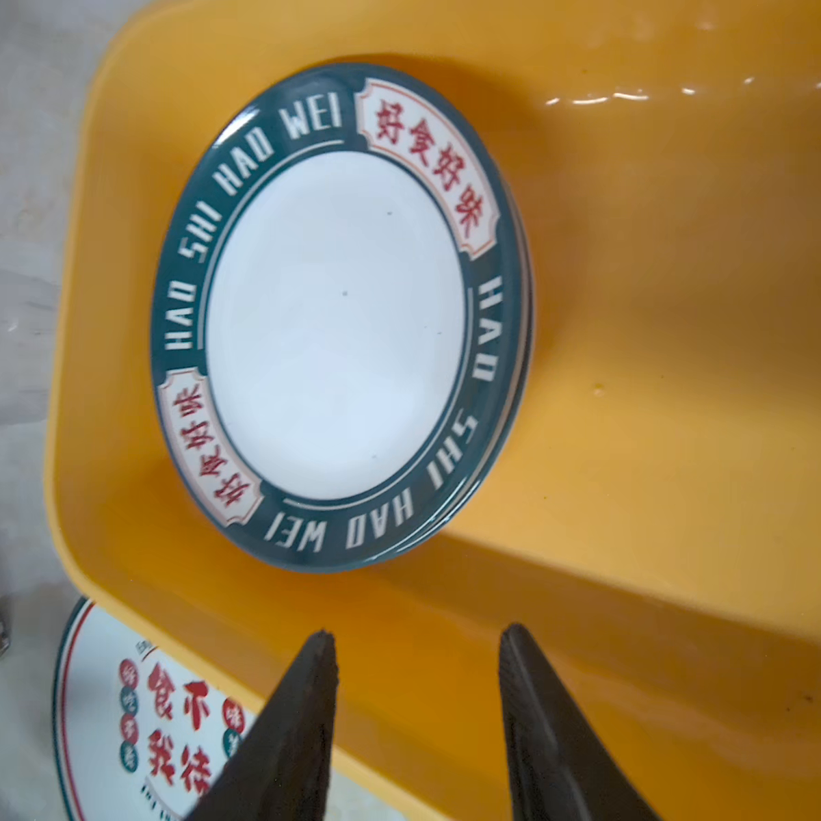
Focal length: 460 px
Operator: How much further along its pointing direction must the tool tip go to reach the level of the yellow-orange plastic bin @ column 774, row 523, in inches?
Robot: 2.1 in
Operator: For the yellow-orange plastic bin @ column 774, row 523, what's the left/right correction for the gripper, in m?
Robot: right 0.119 m
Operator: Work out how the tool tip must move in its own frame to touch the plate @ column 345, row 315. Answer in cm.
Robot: left 2.9 cm, then up 2.4 cm, then forward 13.4 cm
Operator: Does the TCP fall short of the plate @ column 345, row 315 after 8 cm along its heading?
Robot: yes
